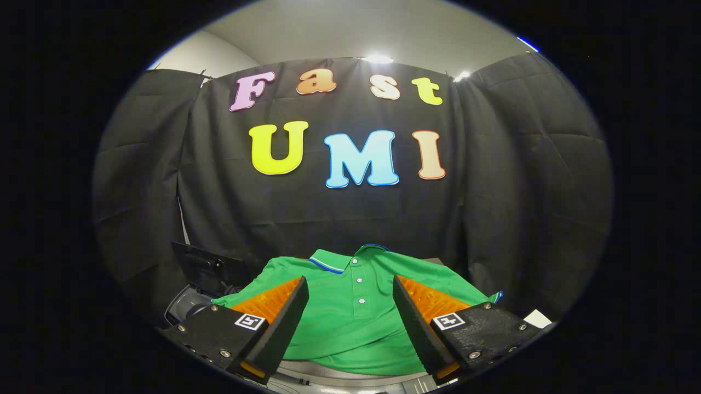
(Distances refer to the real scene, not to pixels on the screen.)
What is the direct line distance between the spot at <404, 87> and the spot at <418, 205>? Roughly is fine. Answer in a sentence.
The distance is about 79 cm.
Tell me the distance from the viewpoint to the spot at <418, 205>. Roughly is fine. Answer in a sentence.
Its depth is about 87 cm.
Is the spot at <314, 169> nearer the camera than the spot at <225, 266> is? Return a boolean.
false
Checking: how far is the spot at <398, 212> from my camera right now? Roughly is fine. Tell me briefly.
About 88 cm.
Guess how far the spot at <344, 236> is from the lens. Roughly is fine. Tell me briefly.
91 cm or so.
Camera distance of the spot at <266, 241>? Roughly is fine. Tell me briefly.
Close to 85 cm.
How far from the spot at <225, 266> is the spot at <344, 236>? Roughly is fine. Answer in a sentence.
They're about 62 cm apart.
